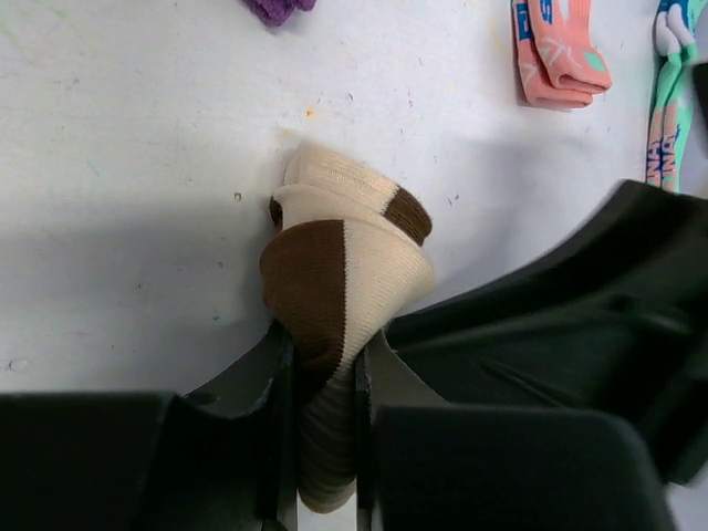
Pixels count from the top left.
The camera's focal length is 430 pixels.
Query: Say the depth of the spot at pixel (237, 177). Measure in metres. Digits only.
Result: 0.14
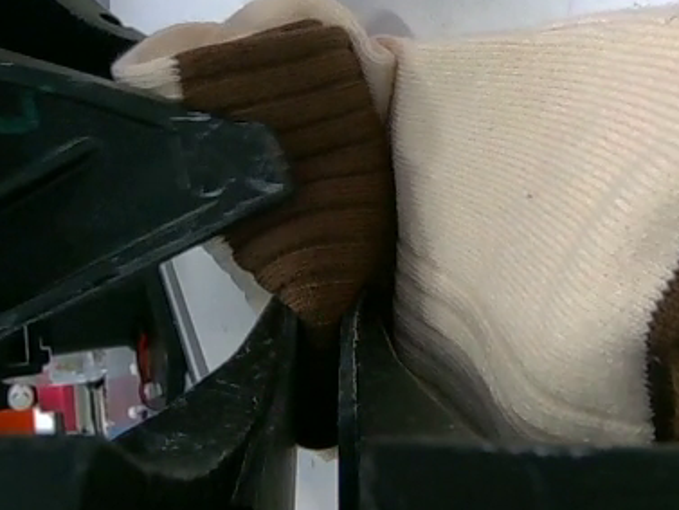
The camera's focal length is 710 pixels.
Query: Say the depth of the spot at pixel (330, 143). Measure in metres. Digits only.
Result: 0.14
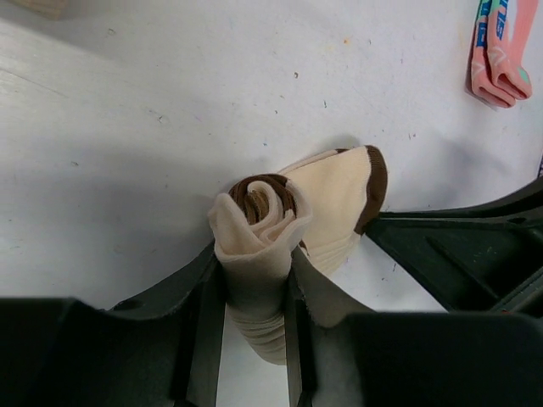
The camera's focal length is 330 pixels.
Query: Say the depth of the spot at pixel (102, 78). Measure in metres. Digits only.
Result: 0.12
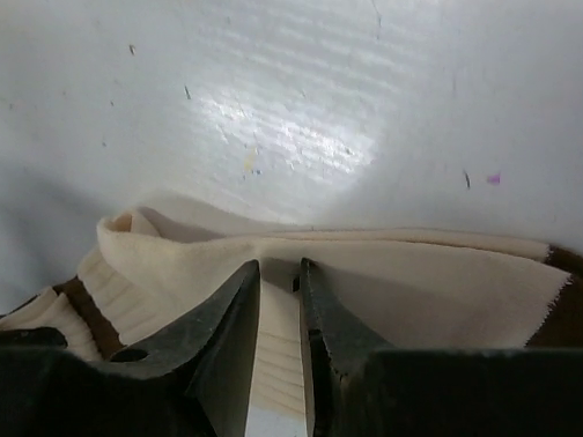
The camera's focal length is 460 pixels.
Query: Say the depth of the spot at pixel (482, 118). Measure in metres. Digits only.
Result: 0.12
